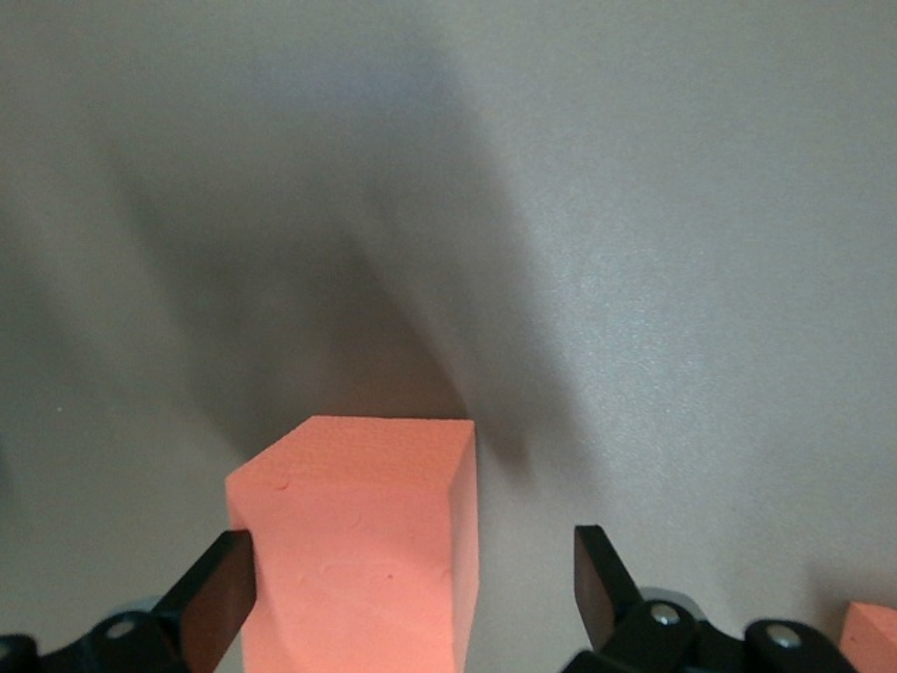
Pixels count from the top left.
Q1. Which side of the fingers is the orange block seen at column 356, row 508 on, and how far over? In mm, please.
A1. Roughly 13mm to the left for the orange block seen at column 356, row 508.

